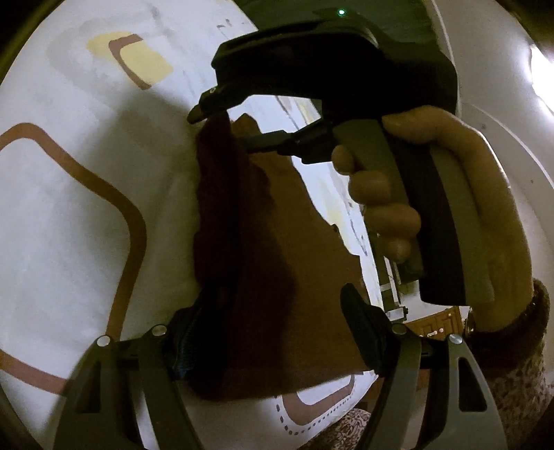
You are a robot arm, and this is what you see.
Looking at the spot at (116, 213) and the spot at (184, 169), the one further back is the spot at (184, 169).
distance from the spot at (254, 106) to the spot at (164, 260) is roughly 10 in
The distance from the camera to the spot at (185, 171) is 5 in.
